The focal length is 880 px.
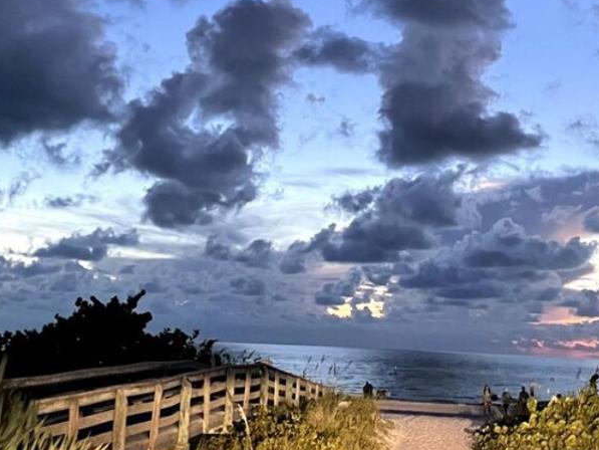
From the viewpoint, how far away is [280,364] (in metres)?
66.9

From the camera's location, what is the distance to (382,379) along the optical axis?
7682 centimetres

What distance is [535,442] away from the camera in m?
12.3

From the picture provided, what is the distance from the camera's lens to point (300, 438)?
40.5ft

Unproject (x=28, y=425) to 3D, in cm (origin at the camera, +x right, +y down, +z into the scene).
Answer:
(-151, 110, 512)

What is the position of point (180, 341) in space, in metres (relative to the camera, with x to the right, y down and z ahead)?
(-2.54, 2.44, 19.35)

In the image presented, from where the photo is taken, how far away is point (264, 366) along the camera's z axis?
711 inches

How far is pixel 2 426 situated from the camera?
501 cm

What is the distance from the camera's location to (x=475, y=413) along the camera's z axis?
22.6 m

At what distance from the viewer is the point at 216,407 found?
47.6ft

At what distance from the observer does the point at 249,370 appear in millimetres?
16740

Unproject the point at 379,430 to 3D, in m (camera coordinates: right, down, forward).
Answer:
(1.56, 3.89, 17.32)
